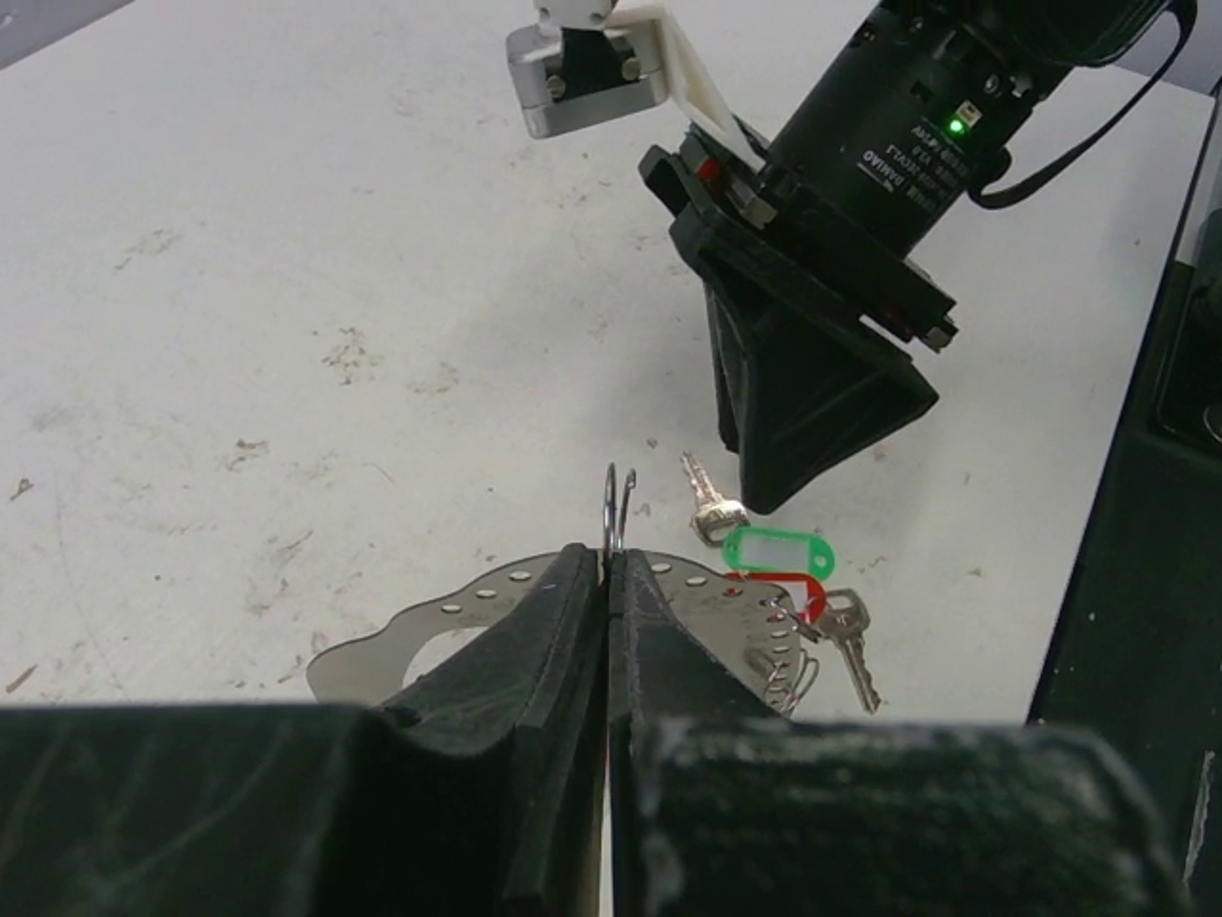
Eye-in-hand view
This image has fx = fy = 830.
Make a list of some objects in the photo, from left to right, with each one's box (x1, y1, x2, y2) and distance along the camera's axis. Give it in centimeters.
red key tag: [727, 571, 829, 625]; 35.1 cm
silver key: [813, 588, 882, 714]; 34.7 cm

